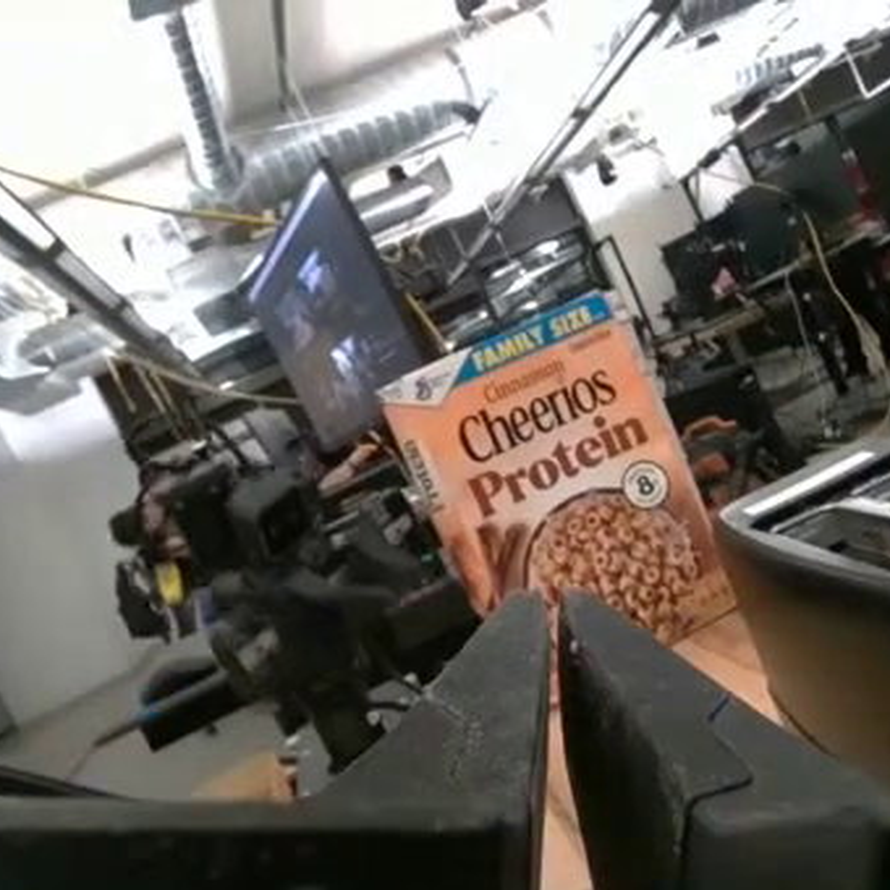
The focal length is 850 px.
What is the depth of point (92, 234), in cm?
435.4
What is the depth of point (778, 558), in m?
0.363
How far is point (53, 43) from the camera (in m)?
3.197
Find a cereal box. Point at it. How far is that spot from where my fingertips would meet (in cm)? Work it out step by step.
Where the fingertips would meet: at (558, 620), depth ≈ 10.9 cm
Cereal box: at (532, 433), depth ≈ 73.9 cm
Forward = object depth - fingertip depth = 73.9 - 10.9 = 63.0 cm
Right of the fingertips ≈ 3.9 cm
Down from the fingertips ≈ -5.6 cm
Total distance = √(forward² + right² + down²) = √(63.0² + 3.9² + (-5.6)²) = 63.4 cm
